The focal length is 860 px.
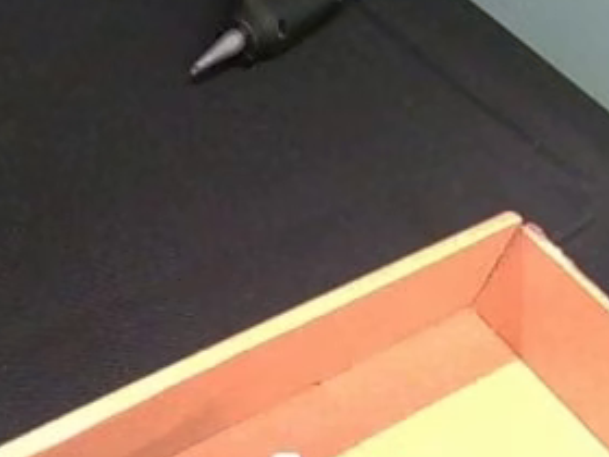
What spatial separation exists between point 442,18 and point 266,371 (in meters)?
0.238

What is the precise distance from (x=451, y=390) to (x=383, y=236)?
0.066 metres

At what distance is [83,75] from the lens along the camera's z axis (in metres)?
0.333

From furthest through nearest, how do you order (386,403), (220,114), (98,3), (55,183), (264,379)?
(98,3) > (220,114) > (55,183) > (386,403) > (264,379)

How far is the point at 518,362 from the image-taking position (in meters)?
0.285

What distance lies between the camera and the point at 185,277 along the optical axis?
0.277m

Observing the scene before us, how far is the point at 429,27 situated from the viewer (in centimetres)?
40.7

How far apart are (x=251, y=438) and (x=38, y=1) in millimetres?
217

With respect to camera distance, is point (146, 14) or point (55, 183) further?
point (146, 14)

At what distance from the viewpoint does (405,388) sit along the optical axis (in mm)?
266

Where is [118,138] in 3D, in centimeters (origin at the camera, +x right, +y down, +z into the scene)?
(-6.8, -3.3, 31.3)

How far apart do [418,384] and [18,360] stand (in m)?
0.122

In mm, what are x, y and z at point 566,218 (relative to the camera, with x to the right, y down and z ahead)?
(96, -3, 341)

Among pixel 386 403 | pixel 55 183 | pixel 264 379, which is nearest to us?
pixel 264 379

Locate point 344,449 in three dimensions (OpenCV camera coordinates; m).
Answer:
(0.012, 0.063, 0.246)

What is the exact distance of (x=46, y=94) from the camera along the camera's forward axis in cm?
32.0

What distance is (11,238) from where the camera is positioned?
0.270 m

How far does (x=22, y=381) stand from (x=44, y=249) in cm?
5.1

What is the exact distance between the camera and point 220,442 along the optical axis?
237 mm

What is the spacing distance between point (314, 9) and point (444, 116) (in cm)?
7.0

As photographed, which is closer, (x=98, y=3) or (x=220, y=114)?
(x=220, y=114)

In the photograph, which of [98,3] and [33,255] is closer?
[33,255]

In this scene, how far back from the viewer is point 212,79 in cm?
34.9
